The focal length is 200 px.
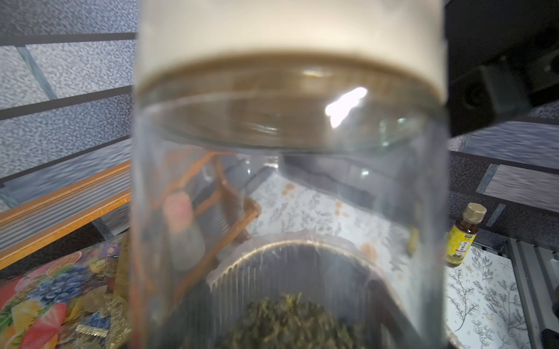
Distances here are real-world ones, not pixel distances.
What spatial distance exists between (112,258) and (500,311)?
0.69 metres

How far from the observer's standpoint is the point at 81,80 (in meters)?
0.35

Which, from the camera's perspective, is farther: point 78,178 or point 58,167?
point 78,178

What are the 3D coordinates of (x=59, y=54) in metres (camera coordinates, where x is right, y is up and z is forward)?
(-0.364, 0.182, 0.320)

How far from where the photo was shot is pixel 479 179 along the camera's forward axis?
48.0 cm

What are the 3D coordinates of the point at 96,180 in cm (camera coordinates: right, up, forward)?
(-27.2, -0.9, 28.7)

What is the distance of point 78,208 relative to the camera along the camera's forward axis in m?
0.24

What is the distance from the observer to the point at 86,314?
22.7 centimetres

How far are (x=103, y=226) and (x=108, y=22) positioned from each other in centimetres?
37.3

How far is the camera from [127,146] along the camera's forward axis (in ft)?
1.40

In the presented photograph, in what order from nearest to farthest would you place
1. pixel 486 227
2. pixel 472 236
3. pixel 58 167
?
1. pixel 58 167
2. pixel 472 236
3. pixel 486 227

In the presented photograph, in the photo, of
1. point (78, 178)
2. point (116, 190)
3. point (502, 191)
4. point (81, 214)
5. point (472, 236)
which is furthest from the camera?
point (502, 191)

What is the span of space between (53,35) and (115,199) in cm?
29.0

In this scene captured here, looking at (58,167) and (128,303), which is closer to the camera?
(128,303)

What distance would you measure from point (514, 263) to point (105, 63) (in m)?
0.95

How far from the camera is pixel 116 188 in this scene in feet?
0.89

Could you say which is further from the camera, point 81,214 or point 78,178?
point 78,178

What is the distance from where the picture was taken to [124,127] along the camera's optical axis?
0.41 meters

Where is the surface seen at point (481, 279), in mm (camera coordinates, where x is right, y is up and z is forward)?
(432, -218, 427)

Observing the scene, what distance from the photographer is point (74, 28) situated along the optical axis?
32.6cm

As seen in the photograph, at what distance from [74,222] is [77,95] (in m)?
0.26

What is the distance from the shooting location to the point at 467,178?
0.49m

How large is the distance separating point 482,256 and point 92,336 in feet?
2.40
